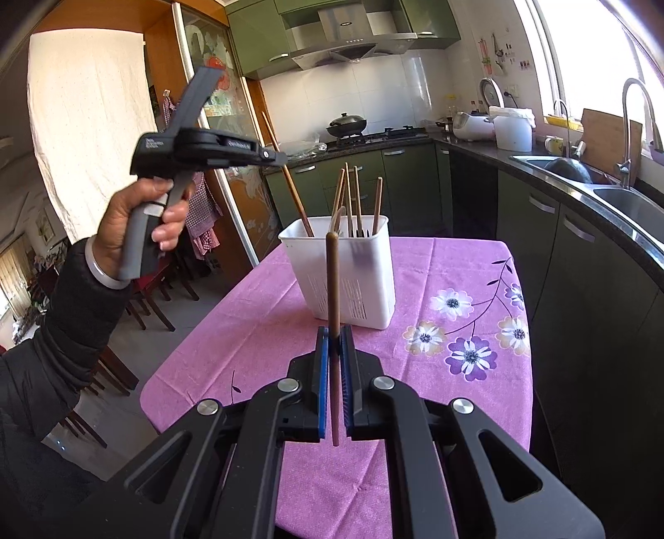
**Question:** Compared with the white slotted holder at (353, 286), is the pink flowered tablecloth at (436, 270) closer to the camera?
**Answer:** no

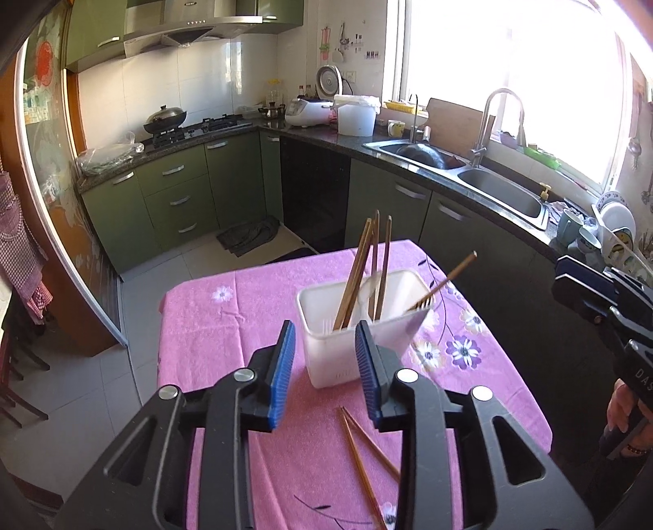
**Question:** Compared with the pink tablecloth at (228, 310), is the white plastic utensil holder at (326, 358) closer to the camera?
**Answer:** yes

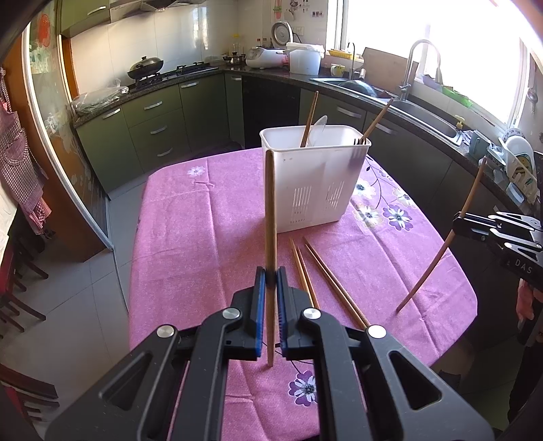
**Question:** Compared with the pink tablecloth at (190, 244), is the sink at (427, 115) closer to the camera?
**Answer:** no

